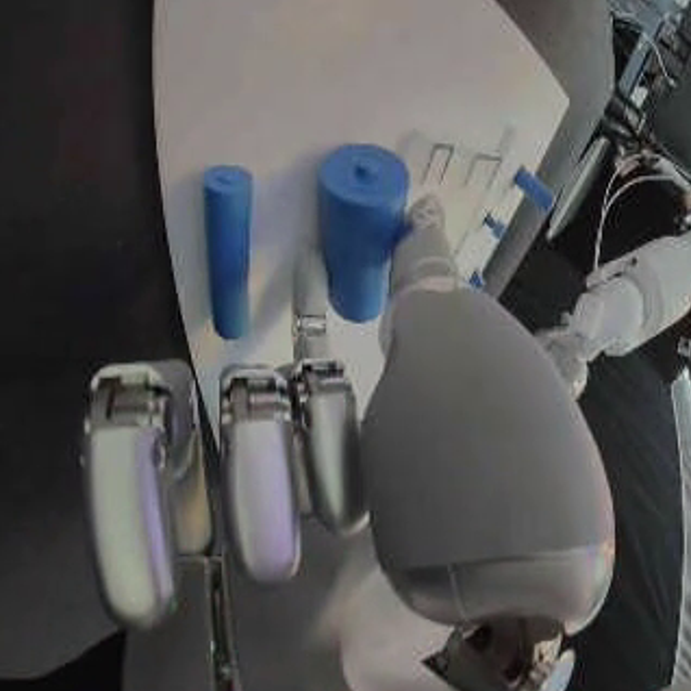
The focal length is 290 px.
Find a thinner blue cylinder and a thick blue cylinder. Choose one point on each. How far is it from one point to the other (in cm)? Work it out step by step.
Thinner blue cylinder: at (229, 250), depth ≈ 8.1 cm
Thick blue cylinder: at (361, 227), depth ≈ 10.5 cm
Offset in the image plane ≈ 4.1 cm
Depth offset = 10.5 - 8.1 = 2.4 cm
Distance = √(offset in the image plane² + depth offset²) = √(4.1² + 2.4²) = 4.8 cm
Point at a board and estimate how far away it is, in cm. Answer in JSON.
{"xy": [335, 11], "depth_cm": 7.2}
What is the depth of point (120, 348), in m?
0.09
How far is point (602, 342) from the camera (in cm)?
33.8
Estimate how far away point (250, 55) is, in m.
0.07
